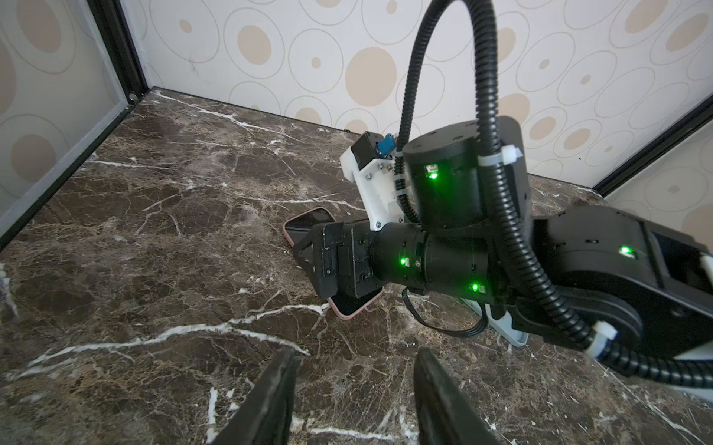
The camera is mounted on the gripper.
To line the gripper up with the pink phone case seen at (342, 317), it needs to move 0.009 metres left.
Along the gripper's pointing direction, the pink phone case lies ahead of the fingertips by 0.153 metres.
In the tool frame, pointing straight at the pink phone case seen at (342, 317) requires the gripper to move down.
